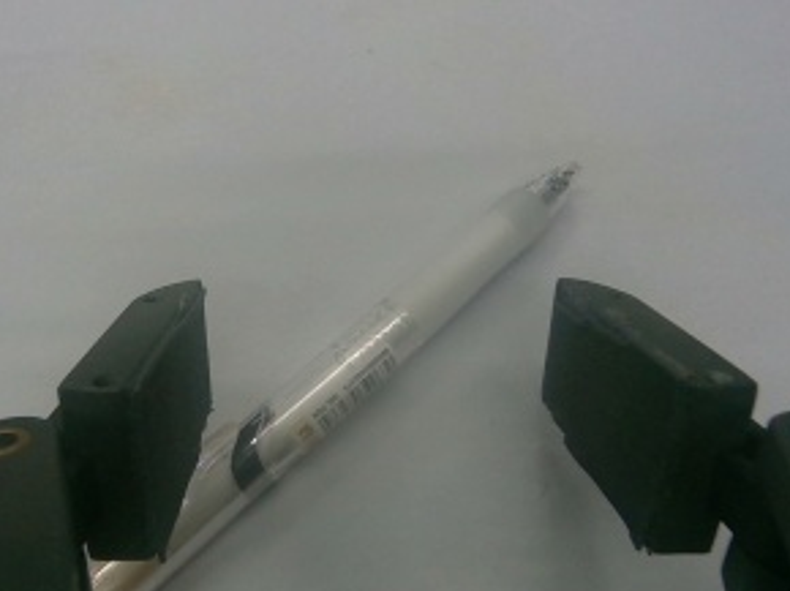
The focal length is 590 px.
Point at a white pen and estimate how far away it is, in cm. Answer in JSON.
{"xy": [251, 453], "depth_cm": 10.3}
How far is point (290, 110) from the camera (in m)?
0.155
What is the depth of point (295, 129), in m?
0.152
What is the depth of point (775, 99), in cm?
14.5
